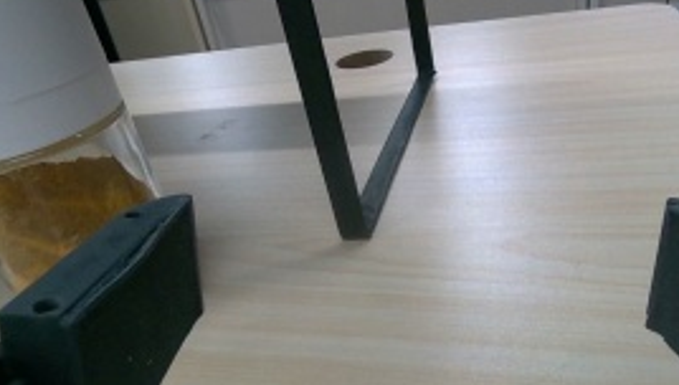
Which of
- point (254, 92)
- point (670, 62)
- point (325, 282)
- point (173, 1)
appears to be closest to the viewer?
point (325, 282)

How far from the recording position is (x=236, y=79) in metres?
0.587

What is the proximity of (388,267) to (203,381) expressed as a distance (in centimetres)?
9.4

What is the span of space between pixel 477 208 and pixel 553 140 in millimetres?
91

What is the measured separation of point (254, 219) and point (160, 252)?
241 mm

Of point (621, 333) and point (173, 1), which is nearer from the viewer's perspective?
point (621, 333)

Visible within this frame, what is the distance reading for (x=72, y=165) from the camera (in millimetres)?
216

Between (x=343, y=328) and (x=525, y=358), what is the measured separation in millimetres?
74

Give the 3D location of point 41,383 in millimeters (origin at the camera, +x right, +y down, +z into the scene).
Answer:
(-33, 21, 63)

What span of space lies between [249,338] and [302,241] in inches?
2.72

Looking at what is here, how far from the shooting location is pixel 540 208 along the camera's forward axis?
0.276 m

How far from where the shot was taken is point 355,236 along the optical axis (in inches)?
11.11

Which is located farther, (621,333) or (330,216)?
(330,216)

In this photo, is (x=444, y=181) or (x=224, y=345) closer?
(x=224, y=345)

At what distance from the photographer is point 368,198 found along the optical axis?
306 mm

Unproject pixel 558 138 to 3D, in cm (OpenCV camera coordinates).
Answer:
(13.9, -3.5, 34.1)

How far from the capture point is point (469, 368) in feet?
0.650

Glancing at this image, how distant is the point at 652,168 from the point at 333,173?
0.175 meters

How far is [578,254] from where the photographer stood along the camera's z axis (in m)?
0.240

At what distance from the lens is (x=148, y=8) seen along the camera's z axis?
178.4 centimetres

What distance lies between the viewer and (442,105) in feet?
1.385

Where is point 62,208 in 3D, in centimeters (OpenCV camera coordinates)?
(-10.7, 0.6, 21.9)

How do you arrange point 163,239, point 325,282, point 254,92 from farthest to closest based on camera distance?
1. point 254,92
2. point 325,282
3. point 163,239
